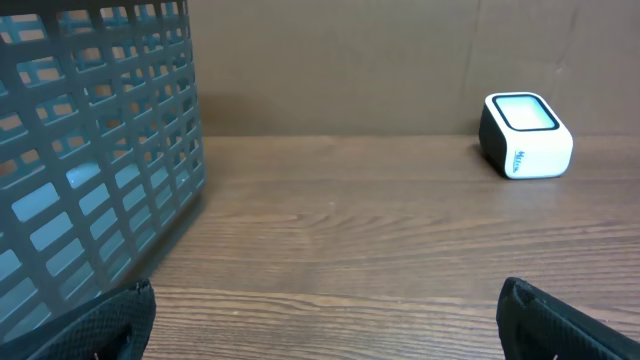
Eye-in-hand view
Query: Say whether the basket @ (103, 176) is less than 50 centimetres from the pincer tips.
Result: yes
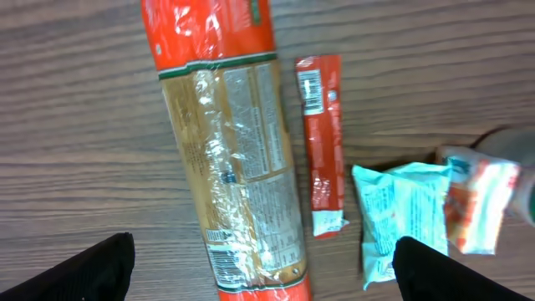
Query: Say whether the packet @ (402, 193) is less than 28 centimetres from the pincer tips.
Result: yes
